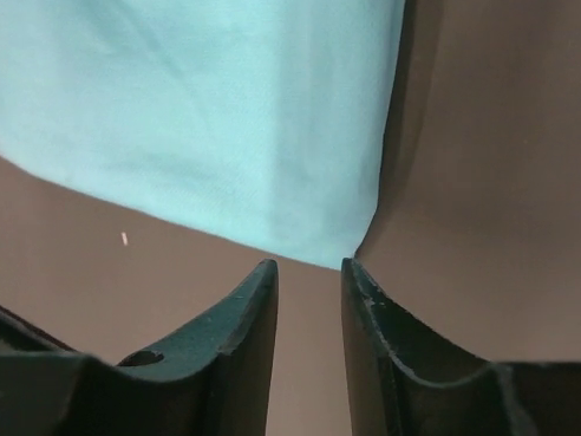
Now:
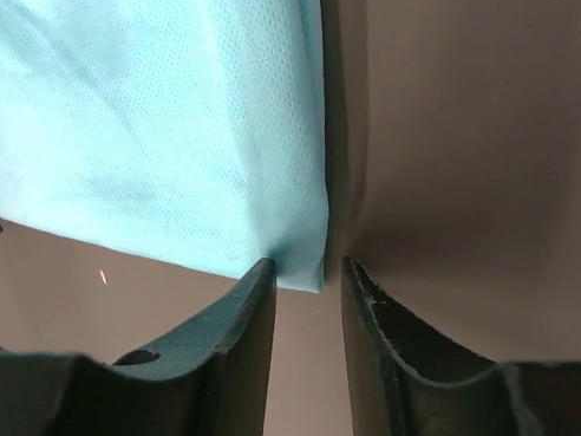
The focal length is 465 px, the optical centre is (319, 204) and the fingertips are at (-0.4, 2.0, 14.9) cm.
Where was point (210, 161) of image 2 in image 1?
[279, 155]
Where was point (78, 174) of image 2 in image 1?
[140, 148]
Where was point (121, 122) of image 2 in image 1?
[197, 110]
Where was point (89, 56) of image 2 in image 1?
[177, 49]
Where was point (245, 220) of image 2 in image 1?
[302, 208]
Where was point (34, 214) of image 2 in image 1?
[80, 178]
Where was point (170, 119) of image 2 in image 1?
[247, 116]
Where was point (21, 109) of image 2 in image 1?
[90, 81]
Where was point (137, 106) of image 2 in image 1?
[217, 100]
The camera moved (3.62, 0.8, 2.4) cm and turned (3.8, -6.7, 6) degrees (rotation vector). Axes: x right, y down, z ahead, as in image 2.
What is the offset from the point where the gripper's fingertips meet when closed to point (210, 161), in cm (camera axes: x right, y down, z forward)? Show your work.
In image 1: (279, 155)
Lens distortion: small
Corrected for the turn = (279, 155) rotated by (-3.8, 6.7, -6) degrees = (330, 188)
Disparity in x = 330 − 210 = 120 px
Pixels from centre = 330 − 319 = 11 px
Depth = (focal length × move right − pixels from centre × move ahead) ÷ disparity = (465 × 3.62 − 11 × 2.4) ÷ 120 = (1683.3 − 26.4) ÷ 120 = 1656.9 ÷ 120 = 13.8 cm
Right of the camera = (x − centre x) × depth ÷ focal length = (210 − 319) × 13.8 ÷ 465 = -3.2 cm
Down from the camera = (y − centre y) × depth ÷ focal length = (161 − 204) × 13.8 ÷ 465 = -1.3 cm
From the fingertips = (right, down, depth) − fingertips = (-3.2, -1.3, 13.8) − (-0.4, 2.0, 14.9) = (-2.8, -3.3, -1.1) cm
If I closed now, would that point be between the fingertips? no
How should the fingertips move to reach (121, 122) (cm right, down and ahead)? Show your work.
In image 1: (197, 110)
Lens distortion: small
Corrected for the turn = (197, 110) rotated by (-3.8, 6.7, -6) degrees = (247, 154)
Disparity in x = 247 − 121 = 126 px
Pixels from centre = 247 − 319 = -72 px
Depth = (focal length × move right − pixels from centre × move ahead) ÷ disparity = (465 × 3.62 − (-72) × 2.4) ÷ 126 = (1683.3 − (-172.8)) ÷ 126 = 1856.1 ÷ 126 = 14.7 cm
Right of the camera = (x − centre x) × depth ÷ focal length = (121 − 319) × 14.7 ÷ 465 = -6.3 cm
Down from the camera = (y − centre y) × depth ÷ focal length = (122 − 204) × 14.7 ÷ 465 = -2.6 cm
From the fingertips = (right, down, depth) − fingertips = (-6.3, -2.6, 14.7) − (-0.4, 2.0, 14.9) = (-5.9, -4.6, -0.2) cm
If I closed now, would that point be between the fingertips? no
